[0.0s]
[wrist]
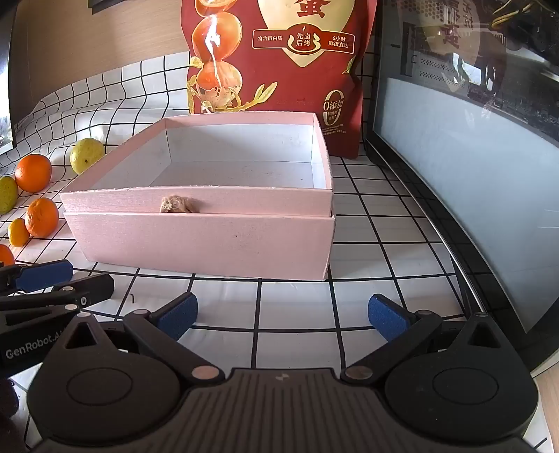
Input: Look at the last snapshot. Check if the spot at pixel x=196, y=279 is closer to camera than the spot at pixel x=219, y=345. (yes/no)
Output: No.
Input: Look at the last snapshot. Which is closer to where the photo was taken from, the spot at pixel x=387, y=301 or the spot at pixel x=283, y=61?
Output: Should be the spot at pixel x=387, y=301.
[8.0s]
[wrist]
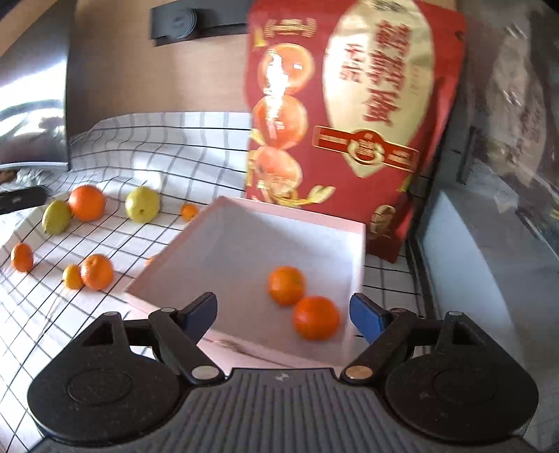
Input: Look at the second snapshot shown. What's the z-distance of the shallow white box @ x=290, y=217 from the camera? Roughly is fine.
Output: About 332mm from the camera.
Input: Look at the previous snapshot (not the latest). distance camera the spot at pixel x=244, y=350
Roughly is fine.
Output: I'd estimate 133mm.
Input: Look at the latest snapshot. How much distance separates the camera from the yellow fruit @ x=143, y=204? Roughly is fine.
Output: About 376mm.
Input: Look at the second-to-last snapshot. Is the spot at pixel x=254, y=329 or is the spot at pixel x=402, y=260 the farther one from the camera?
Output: Looks like the spot at pixel x=402, y=260.
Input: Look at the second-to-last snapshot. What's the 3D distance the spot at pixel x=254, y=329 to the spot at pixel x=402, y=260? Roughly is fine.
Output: Straight line: 123mm.
